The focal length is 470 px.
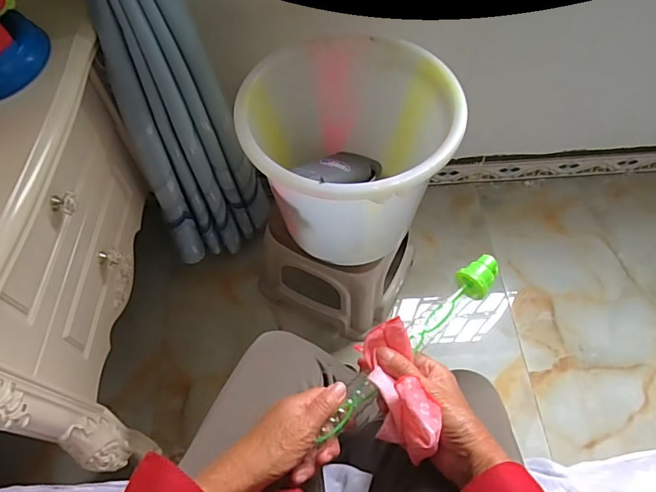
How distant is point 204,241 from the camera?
1031 mm

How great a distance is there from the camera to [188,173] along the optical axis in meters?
0.836

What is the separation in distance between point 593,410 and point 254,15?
971mm

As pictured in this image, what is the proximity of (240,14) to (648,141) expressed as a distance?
1.012 metres

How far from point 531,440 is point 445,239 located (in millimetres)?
471

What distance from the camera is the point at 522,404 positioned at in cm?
94.8

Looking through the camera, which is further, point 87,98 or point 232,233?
point 232,233

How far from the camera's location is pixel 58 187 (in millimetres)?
610

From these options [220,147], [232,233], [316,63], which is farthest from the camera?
[232,233]

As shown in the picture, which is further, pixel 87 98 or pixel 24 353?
pixel 87 98

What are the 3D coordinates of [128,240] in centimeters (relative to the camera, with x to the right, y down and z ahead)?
(-35.8, -1.0, 83.5)

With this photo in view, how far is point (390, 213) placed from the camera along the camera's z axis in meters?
0.767

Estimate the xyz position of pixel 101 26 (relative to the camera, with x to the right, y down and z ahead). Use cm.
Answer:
(-29.2, -28.3, 60.0)

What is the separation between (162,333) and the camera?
3.470ft

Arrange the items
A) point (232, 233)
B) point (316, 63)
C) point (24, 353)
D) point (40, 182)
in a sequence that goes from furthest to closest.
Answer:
1. point (232, 233)
2. point (316, 63)
3. point (24, 353)
4. point (40, 182)

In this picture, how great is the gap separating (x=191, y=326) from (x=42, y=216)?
54.3cm

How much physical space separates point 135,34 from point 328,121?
358 millimetres

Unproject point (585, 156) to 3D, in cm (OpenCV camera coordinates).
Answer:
(64.2, -22.4, 116.1)

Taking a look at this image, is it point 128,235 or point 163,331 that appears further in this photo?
point 163,331

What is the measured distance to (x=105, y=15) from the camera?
1.926 feet

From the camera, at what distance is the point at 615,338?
0.994m

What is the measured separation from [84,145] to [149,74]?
0.141 m

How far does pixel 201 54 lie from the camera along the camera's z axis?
0.715 m
